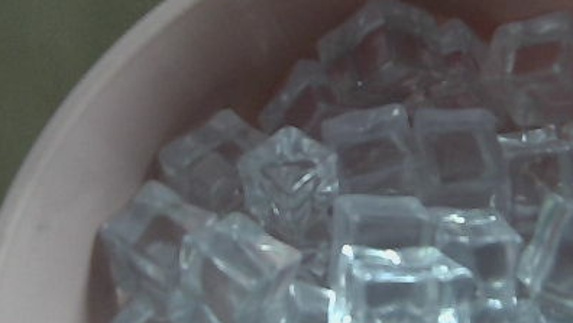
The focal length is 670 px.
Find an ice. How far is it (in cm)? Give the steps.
Location: (197, 161)
Edge pixels: (192, 202), (224, 109)
Apparent size = √((224 − 192)² + (202 − 109)²) = 98 px
Real size ≈ 2.6 cm
Distance from the camera = focal length × real size ÷ apparent size = 670 × 2.6 ÷ 98 = 17.8 cm
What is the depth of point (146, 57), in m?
0.127
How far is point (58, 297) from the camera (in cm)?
15.0
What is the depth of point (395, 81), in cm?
17.3
